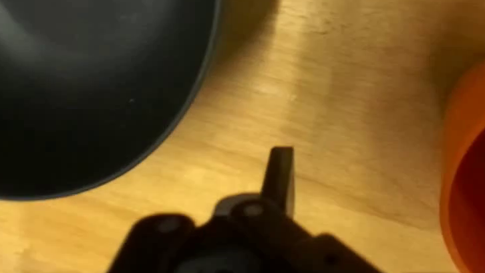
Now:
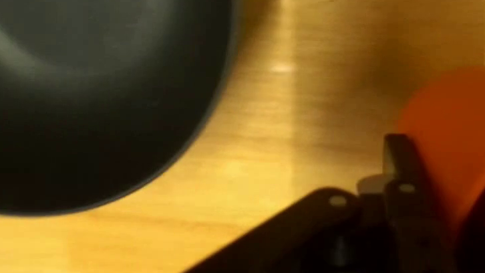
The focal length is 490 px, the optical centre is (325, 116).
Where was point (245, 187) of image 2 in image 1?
[206, 196]
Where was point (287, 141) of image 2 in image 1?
[254, 158]
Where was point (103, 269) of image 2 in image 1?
[54, 244]
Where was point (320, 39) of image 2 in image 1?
[307, 68]
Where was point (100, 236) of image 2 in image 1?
[56, 212]
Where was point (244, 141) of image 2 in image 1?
[214, 151]
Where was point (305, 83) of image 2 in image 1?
[284, 108]
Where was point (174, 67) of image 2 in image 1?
[156, 67]
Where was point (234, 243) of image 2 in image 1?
on the gripper
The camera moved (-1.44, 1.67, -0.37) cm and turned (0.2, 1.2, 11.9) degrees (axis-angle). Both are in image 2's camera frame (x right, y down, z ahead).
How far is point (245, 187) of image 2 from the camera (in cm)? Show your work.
In image 1: (206, 196)
Lens distortion: small
With the camera's turn undone = (206, 196) rotated by (-0.2, -1.2, -11.9) degrees = (214, 222)
Disparity in y = 222 - 187 = 35 px
Pixels from centre = 222 - 116 = 106 px
Depth = (focal length × move down - pixels from centre × move ahead) / disparity = (490 × 1.67 - 106 × (-0.37)) / 35 = (818.3 - (-39.22)) / 35 = 857.52 / 35 = 24.5 cm
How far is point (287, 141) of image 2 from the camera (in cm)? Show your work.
In image 1: (254, 158)
Lens distortion: small
With the camera's turn undone = (254, 158) rotated by (-0.2, -1.2, -11.9) degrees = (254, 175)
Disparity in y = 175 - 141 = 34 px
Pixels from centre = 175 - 116 = 59 px
Depth = (focal length × move down - pixels from centre × move ahead) / disparity = (490 × 1.67 - 59 × (-0.37)) / 34 = (818.3 - (-21.83)) / 34 = 840.13 / 34 = 24.7 cm
